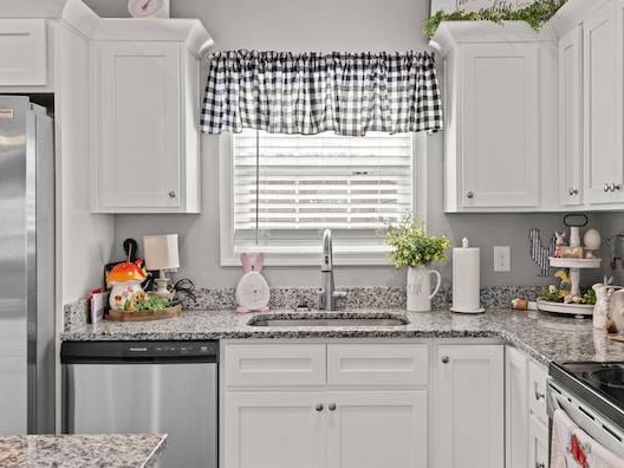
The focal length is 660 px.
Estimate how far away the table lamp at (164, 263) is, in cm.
321.5
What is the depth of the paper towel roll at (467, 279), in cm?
315.4
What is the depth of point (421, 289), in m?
3.201
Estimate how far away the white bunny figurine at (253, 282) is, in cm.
325.6
